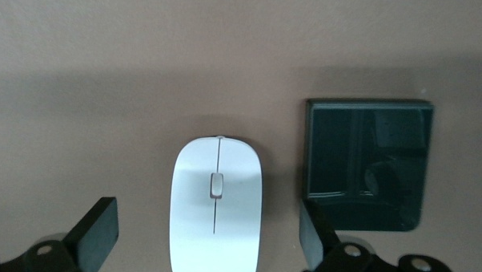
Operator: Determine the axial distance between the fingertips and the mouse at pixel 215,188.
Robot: 2.4 centimeters
